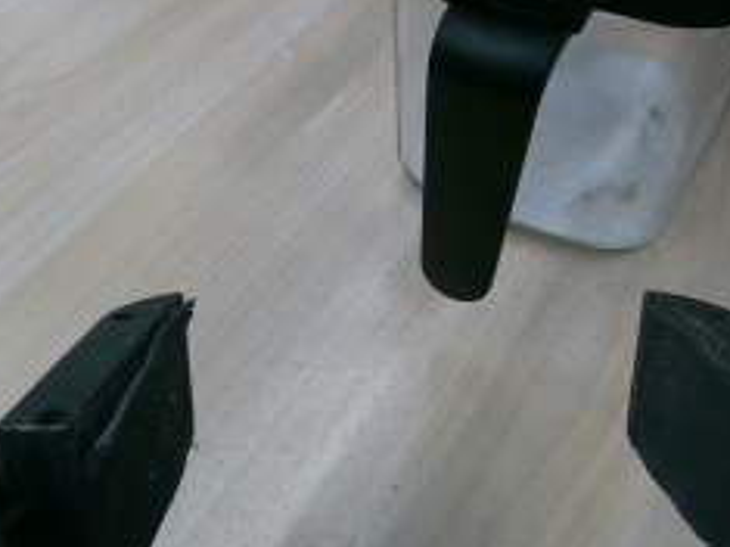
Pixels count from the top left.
Compute the depth of point (436, 393) in camera coordinates.
A) 5.9 inches
B) 56.3 inches
C) 26.6 inches
D) 12.6 inches
=> A
Any idea how far point (380, 414) is from point (113, 539)?
A) 5.1 inches
B) 12.3 inches
C) 3.3 inches
D) 7.9 inches
=> C
Which one is more in the foreground, point (135, 508) or point (548, 194)?
A) point (135, 508)
B) point (548, 194)
=> A
